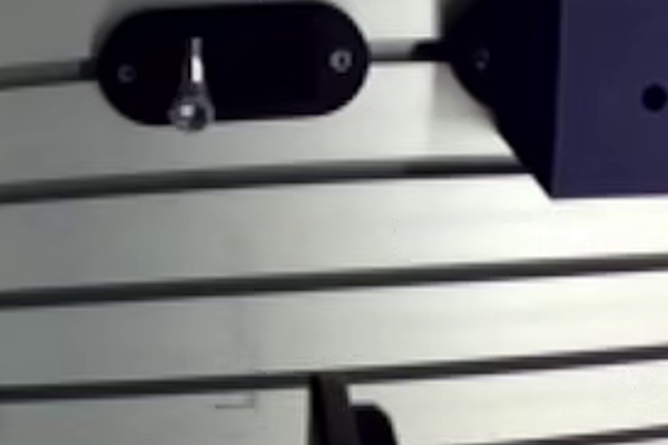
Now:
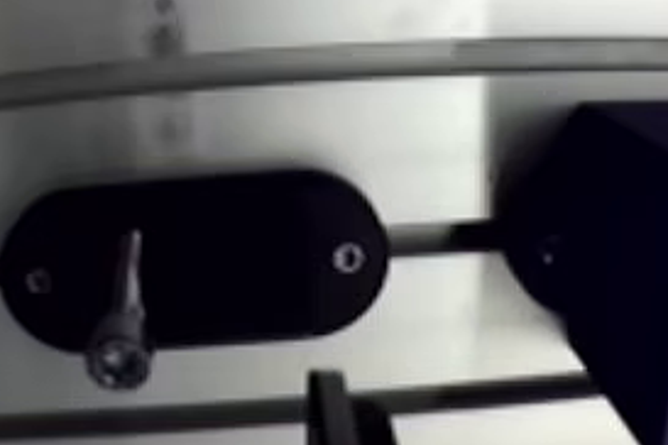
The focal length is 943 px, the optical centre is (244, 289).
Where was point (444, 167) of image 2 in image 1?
[408, 1]
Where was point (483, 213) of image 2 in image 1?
[434, 34]
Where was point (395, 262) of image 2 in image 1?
[374, 66]
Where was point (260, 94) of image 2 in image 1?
out of view
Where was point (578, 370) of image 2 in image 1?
[505, 151]
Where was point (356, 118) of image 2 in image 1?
out of view
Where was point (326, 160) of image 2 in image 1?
out of view
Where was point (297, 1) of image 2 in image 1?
out of view
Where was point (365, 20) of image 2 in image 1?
out of view
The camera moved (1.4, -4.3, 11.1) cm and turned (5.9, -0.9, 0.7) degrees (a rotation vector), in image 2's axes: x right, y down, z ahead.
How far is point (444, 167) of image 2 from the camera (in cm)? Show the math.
Match in image 1: (408, 1)
Lens distortion: too large to triangulate
Depth ≈ 24.9 cm
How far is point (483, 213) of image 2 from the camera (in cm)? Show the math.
Match in image 1: (434, 34)
Lens distortion: too large to triangulate
Depth ≈ 25.3 cm
